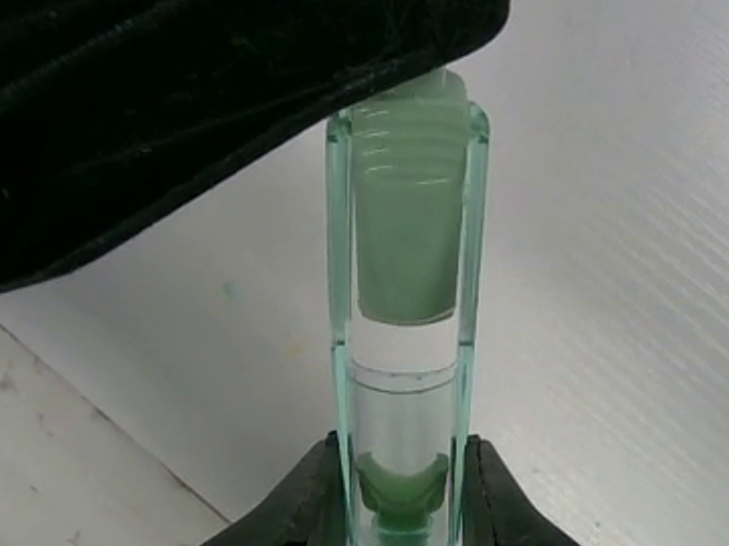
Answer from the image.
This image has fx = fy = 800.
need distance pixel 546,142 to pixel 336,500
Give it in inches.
That's roughly 7.0 in.
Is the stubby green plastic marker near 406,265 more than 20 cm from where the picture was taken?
No
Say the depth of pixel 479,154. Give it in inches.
Somewhere near 5.0 in.
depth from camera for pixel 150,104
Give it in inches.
Close to 4.1 in.
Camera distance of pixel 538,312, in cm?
27.1 cm or so.
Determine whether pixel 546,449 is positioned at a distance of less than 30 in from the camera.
Yes
